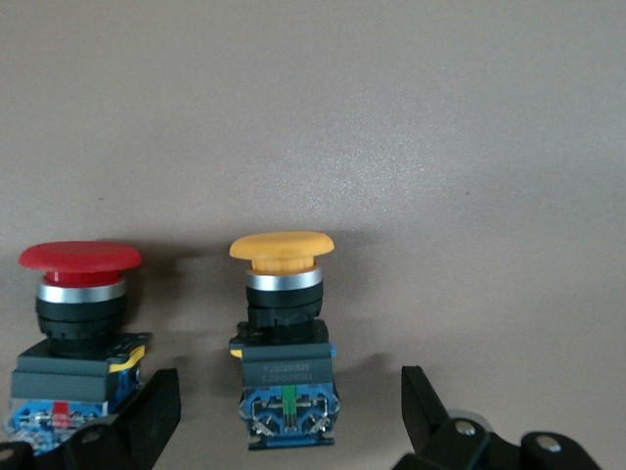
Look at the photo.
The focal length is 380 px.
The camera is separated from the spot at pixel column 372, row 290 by 0.167 metres.
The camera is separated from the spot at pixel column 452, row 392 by 0.172 metres.
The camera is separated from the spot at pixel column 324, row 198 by 0.164 metres.
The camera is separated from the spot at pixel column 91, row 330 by 0.138 metres.
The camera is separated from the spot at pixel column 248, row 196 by 0.162 metres.
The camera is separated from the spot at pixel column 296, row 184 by 0.163 metres.
